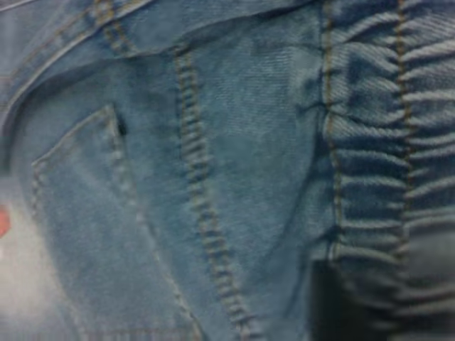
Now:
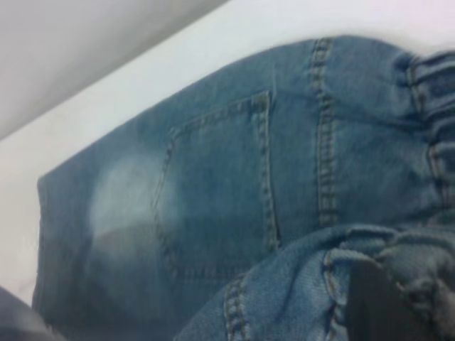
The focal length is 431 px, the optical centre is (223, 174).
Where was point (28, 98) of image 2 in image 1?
out of view
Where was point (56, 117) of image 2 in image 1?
out of view
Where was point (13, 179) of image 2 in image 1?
out of view
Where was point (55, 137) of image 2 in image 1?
out of view
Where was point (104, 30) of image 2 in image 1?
out of view
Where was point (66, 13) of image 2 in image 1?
out of view
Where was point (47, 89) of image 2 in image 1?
out of view
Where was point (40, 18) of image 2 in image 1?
out of view
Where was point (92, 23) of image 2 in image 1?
out of view
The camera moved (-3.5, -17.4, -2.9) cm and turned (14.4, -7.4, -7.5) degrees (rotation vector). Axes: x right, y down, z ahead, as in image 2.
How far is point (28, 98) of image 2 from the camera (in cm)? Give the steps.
In image 1: out of view, so can't triangulate
Depth: about 62.6 cm
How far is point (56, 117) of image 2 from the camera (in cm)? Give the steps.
In image 1: out of view, so can't triangulate
Depth: about 60.0 cm
